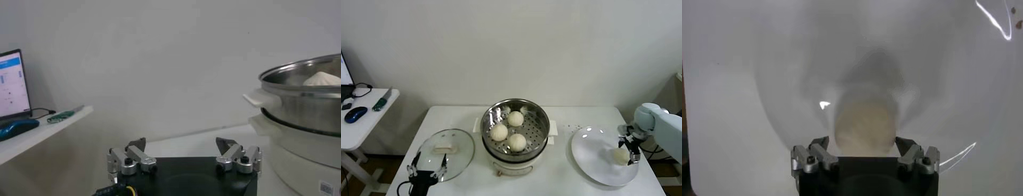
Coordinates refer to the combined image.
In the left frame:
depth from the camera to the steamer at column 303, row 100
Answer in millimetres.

approximately 257 mm

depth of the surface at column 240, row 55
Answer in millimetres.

approximately 606 mm

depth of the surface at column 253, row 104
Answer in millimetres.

approximately 315 mm

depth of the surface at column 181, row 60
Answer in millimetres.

approximately 632 mm

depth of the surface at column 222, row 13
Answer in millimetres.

approximately 580 mm

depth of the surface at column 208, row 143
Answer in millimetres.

approximately 594 mm

